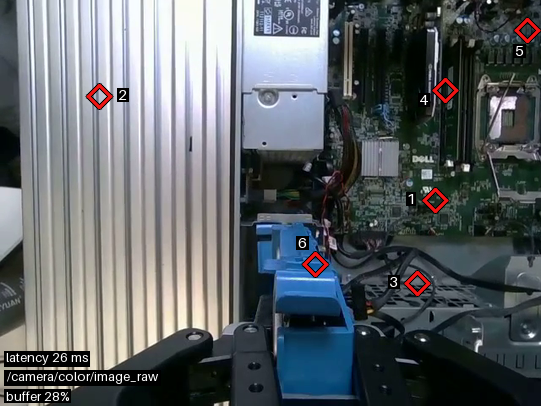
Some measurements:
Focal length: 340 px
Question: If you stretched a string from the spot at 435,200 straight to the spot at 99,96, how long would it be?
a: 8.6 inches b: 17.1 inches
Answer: b

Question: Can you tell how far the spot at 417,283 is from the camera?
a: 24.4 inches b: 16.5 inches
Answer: b

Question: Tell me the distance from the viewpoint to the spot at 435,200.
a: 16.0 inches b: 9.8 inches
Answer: a

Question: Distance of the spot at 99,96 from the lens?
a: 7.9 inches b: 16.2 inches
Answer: b

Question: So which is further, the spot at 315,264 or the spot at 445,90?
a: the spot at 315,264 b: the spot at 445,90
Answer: b

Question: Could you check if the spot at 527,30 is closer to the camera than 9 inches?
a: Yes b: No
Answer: b

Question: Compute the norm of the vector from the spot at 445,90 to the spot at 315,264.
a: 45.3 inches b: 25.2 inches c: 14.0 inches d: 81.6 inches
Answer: c

